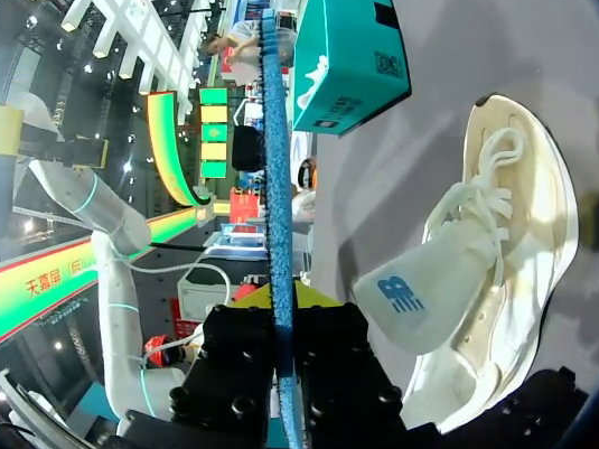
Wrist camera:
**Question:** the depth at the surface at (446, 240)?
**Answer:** Approximately 4.9 in

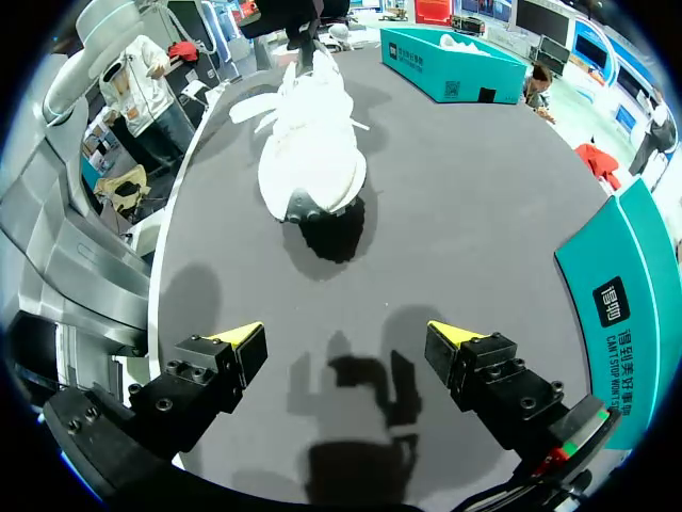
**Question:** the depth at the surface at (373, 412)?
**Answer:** Approximately 7.2 in

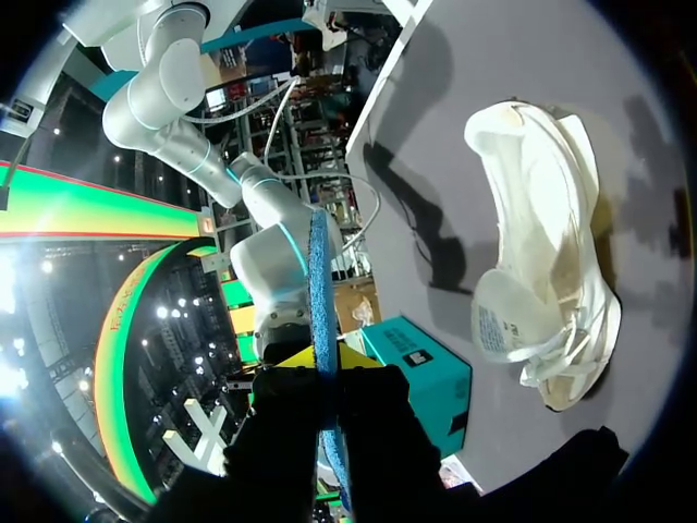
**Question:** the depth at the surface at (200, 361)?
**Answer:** Approximately 207.3 in

